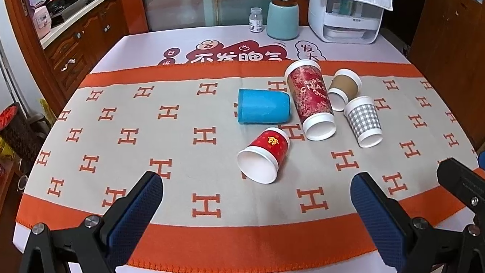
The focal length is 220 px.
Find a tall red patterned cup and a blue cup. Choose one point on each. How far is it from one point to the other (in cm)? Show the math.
Tall red patterned cup: pixel (311, 98), depth ~ 42.6 cm
Blue cup: pixel (263, 106), depth ~ 43.4 cm
Gap in the image plane ~ 9.5 cm
Depth gap = 43.4 - 42.6 = 0.8 cm
Total distance = sqrt(gap in the image plane**2 + depth gap**2) = sqrt(9.5**2 + 0.8**2) = 9.5 cm
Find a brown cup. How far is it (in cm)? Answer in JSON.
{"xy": [343, 89], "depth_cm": 47.2}
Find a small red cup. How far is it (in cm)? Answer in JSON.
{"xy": [265, 154], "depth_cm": 33.3}
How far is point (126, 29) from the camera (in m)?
2.024
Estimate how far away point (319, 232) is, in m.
0.303
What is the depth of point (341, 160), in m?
0.402
